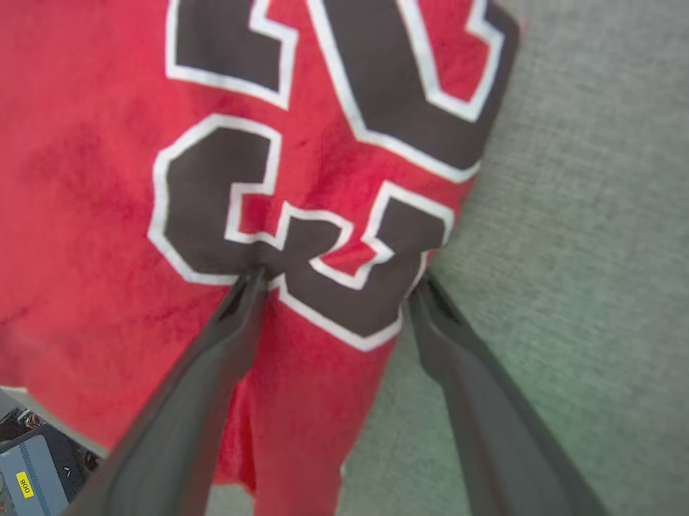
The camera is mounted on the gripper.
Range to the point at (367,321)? 90 mm
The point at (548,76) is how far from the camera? 82 mm
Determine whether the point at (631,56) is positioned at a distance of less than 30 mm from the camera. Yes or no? No
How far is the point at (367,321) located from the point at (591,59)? 81 mm
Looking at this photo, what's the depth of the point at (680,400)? 86 mm
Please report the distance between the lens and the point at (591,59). 80 mm
